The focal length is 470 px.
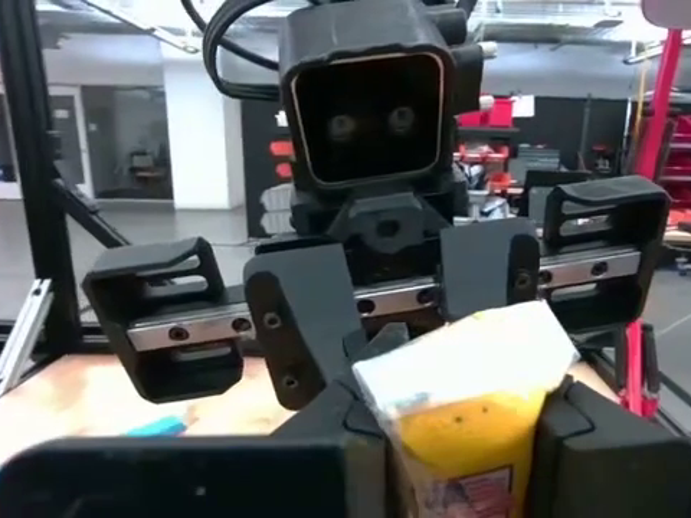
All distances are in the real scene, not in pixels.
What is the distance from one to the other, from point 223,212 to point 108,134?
4.568 feet

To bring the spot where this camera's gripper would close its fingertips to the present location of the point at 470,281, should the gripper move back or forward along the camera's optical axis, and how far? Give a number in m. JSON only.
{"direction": "forward", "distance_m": 0.023}

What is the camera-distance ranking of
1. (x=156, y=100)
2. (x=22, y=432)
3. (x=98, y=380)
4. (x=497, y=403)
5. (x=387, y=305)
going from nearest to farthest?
(x=497, y=403), (x=387, y=305), (x=22, y=432), (x=98, y=380), (x=156, y=100)

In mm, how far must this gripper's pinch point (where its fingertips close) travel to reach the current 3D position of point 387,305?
44

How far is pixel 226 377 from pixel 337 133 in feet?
0.310

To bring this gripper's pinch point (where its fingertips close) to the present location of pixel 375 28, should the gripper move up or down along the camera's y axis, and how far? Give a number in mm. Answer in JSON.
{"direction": "up", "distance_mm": 84}

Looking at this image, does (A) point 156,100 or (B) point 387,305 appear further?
(A) point 156,100

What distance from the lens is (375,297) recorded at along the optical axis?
0.149 meters

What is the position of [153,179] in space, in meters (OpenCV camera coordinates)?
(-2.009, -0.842, 5.117)

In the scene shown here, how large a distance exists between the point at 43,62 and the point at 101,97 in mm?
4993

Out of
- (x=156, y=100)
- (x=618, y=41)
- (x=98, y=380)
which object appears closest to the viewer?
(x=98, y=380)

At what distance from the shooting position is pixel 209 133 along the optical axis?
197.64 inches

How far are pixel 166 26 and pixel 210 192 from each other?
1666mm

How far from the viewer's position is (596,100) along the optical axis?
409.8 centimetres

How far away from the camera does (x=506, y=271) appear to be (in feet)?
0.431

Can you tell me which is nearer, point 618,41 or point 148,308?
point 148,308

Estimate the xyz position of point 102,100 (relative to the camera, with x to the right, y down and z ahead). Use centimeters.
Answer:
(-243.0, -160.5, 493.2)

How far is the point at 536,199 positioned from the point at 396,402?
2190 millimetres

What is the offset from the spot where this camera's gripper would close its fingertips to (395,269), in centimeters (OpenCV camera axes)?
(-0.4, -1.5, 4.8)

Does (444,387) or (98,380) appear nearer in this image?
(444,387)

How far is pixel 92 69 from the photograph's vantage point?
4.871 metres

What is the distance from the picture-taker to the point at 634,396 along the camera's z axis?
0.352 metres

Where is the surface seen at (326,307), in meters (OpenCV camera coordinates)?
(-0.005, 0.013, 0.131)

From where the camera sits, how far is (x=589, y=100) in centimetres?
412.9

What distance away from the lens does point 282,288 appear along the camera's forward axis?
12.9 cm

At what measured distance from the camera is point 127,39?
481.0 centimetres
